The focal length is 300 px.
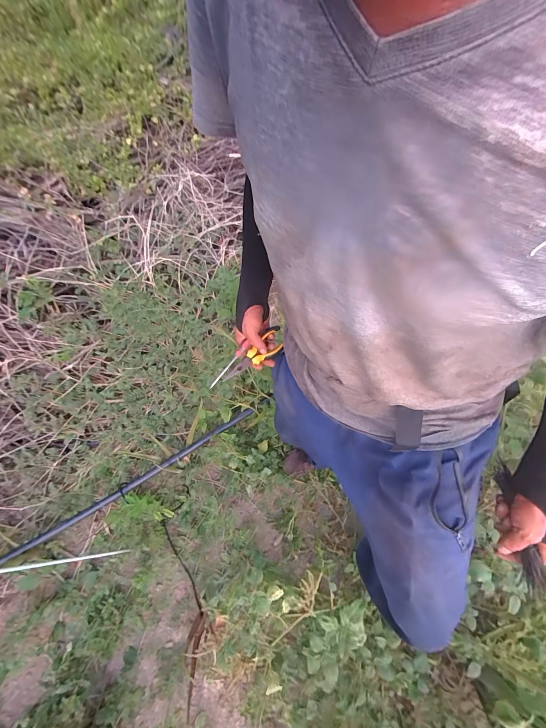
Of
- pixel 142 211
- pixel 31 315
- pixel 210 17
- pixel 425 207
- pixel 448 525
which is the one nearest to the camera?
pixel 425 207

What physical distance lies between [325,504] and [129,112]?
2451mm

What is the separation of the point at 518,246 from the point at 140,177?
207.5cm

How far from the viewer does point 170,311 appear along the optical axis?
1.563 m

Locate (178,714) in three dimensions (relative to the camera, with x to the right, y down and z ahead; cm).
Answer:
(-29.5, 109.3, 94.9)

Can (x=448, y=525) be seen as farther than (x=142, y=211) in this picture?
No

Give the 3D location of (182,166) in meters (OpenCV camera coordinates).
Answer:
(-0.495, -1.076, 1.656)

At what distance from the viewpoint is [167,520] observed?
1140 mm

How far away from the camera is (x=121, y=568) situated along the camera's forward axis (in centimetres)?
104.1

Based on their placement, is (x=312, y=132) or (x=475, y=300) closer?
(x=312, y=132)

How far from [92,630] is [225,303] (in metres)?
1.347

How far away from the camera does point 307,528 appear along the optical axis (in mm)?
1157

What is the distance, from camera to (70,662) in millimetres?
962

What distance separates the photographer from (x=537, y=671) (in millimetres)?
630

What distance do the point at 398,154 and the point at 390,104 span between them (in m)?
0.021

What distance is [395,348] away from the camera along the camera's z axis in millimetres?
283

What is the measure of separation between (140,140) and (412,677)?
105.18 inches

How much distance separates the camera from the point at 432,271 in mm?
193

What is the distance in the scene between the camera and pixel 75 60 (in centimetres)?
185.0

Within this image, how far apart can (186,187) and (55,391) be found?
1205mm

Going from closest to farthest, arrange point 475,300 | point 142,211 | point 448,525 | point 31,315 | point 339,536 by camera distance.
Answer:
point 475,300, point 448,525, point 339,536, point 31,315, point 142,211

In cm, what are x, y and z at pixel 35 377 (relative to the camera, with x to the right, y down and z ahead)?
(-100.5, 5.7, 128.8)

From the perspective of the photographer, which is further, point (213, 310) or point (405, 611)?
point (213, 310)
